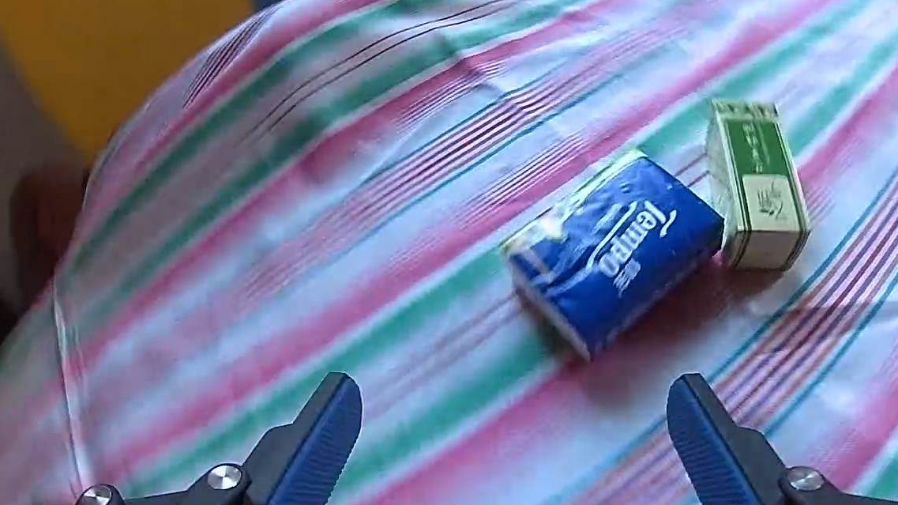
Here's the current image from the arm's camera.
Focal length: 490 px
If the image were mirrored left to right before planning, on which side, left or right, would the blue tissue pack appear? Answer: left
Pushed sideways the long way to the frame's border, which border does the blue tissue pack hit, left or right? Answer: left
